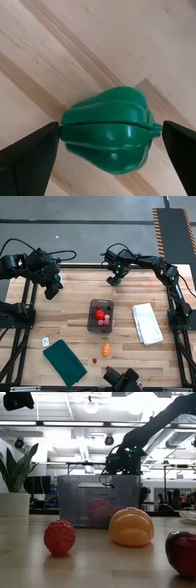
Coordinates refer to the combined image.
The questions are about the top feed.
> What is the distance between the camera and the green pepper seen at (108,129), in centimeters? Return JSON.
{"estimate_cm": 8.8}
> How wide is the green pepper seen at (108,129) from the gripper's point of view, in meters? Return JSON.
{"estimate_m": 0.049}
